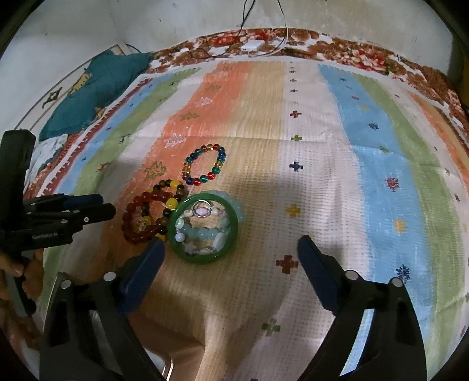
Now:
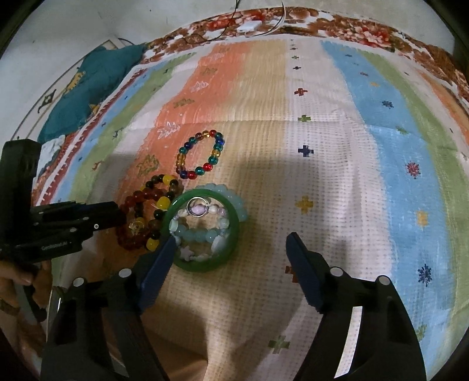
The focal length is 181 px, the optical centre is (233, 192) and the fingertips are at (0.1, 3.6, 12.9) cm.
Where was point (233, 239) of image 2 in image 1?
[232, 236]
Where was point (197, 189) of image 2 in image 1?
[202, 193]
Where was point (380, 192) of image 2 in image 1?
[360, 202]
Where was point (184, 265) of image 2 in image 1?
[188, 257]
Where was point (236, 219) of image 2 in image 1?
[235, 220]
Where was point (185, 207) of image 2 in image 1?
[190, 209]
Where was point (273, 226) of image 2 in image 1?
[265, 227]
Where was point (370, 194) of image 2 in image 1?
[350, 203]
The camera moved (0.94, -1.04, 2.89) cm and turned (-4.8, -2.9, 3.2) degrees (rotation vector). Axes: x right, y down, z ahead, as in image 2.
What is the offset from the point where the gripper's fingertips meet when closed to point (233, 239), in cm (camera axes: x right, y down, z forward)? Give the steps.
In image 1: (232, 236)
Lens distortion: small
With the camera's turn undone = (232, 236) rotated by (4.8, 2.9, -3.2) degrees = (243, 220)
Parallax in y = 220 − 239 = -19 px
Pixels from centre = 220 − 192 = 28 px
Depth = (focal length × move down − pixels from centre × move ahead) ÷ parallax = (181 × (-1.04) − 28 × 2.89) ÷ (-19) = (-188.24 − 80.92) ÷ (-19) = -269.16 ÷ (-19) = 14.2 cm
Right of the camera = (x − centre x) × depth ÷ focal length = (233 − 233) × 14.2 ÷ 181 = 0.0 cm
Down from the camera = (y − centre y) × depth ÷ focal length = (239 − 192) × 14.2 ÷ 181 = 3.7 cm
Offset = (right, down, depth) − fingertips = (0.0, 3.7, 14.2) − (0.1, 3.6, 12.9) = (-0.1, 0.1, 1.3) cm
Between the fingers? maybe
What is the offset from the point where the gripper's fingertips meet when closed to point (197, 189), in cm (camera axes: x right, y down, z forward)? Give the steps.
In image 1: (202, 193)
Lens distortion: small
With the camera's turn undone = (202, 193) rotated by (4.8, 2.9, -3.2) degrees = (211, 179)
Parallax in x = 211 − 197 = 14 px
Pixels from centre = 211 − 233 = -22 px
Depth = (focal length × move right − pixels from centre × move ahead) ÷ parallax = (181 × 0.94 − (-22) × 2.89) ÷ 14 = (170.14 − (-63.58)) ÷ 14 = 233.72 ÷ 14 = 16.7 cm
Right of the camera = (x − centre x) × depth ÷ focal length = (197 − 233) × 16.7 ÷ 181 = -3.3 cm
Down from the camera = (y − centre y) × depth ÷ focal length = (189 − 192) × 16.7 ÷ 181 = -0.3 cm
Offset = (right, down, depth) − fingertips = (-3.3, -0.3, 16.7) − (0.1, 3.6, 12.9) = (-3.4, -3.9, 3.8) cm
Between the fingers? no
